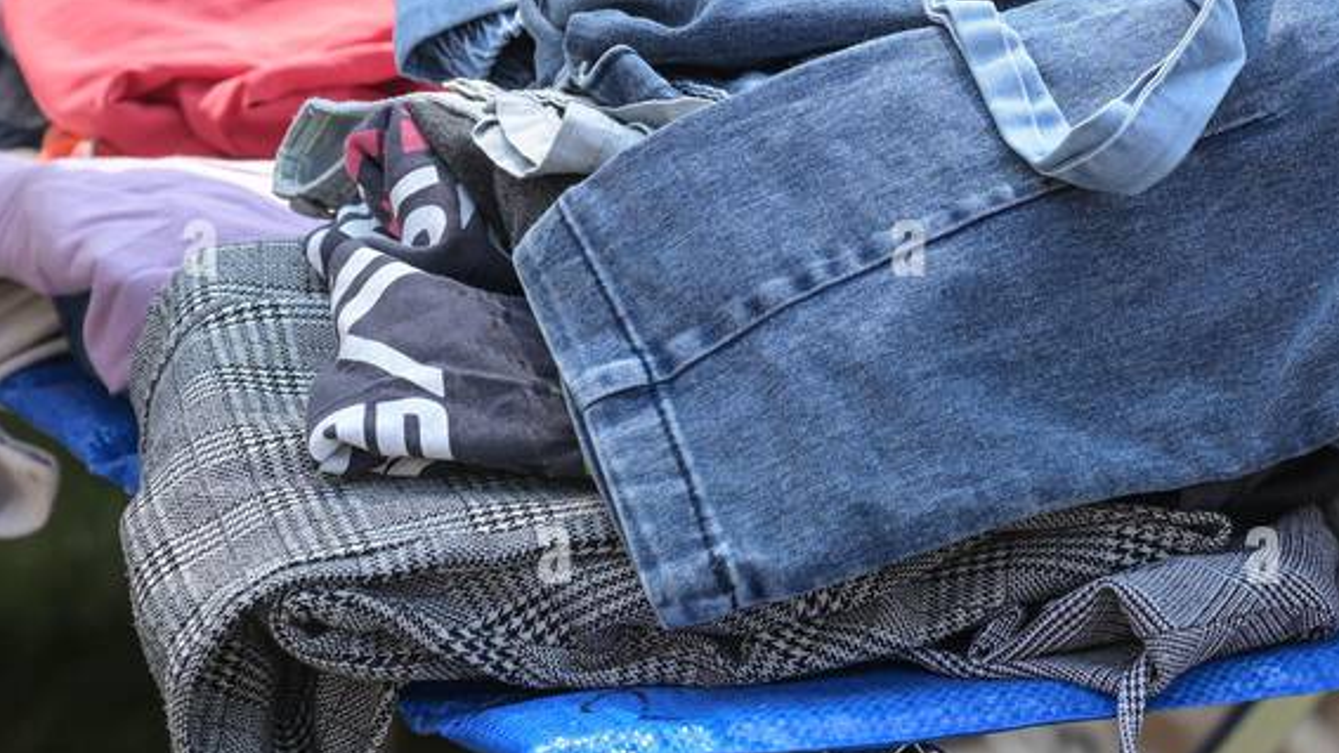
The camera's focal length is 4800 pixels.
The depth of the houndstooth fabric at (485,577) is 153cm.
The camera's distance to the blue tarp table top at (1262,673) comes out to 160cm.
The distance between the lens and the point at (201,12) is 186cm.
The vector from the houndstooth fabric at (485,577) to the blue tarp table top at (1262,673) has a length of 26cm.
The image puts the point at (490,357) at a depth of 157cm.
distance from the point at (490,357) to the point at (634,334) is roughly 5cm
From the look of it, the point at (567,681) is 154cm from the camera.
